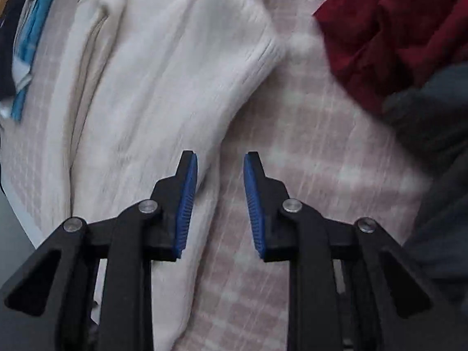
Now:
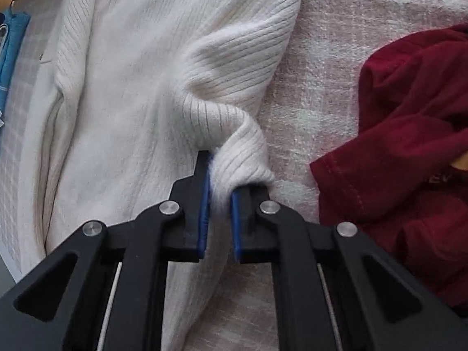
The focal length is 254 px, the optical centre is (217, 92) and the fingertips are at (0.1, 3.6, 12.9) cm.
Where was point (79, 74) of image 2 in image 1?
out of view
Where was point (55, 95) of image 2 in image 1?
[98, 15]
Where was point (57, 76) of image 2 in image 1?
out of view
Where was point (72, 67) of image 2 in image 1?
out of view
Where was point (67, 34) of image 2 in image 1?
out of view
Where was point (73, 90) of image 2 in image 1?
[116, 8]
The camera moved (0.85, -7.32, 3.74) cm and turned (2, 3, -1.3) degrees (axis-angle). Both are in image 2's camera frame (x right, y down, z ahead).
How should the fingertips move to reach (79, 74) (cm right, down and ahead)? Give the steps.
Same point in image 1: out of view, so can't triangulate
Estimated depth ~ 18.7 cm
Right of the camera ~ -11.3 cm
Down from the camera ~ -1.4 cm
From the fingertips = (right, down, depth) - fingertips = (-11.3, -1.4, 18.7) - (0.1, 3.6, 12.9) = (-11.4, -5.0, 5.8) cm
Between the fingers? no
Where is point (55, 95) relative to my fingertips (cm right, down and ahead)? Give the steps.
Same point in image 1: (98, 15)
Lens distortion: too large to triangulate
Estimated depth ~ 18.2 cm
Right of the camera ~ -13.6 cm
Down from the camera ~ 0.3 cm
From the fingertips = (right, down, depth) - fingertips = (-13.6, 0.3, 18.2) - (0.1, 3.6, 12.9) = (-13.7, -3.3, 5.3) cm
Between the fingers? no
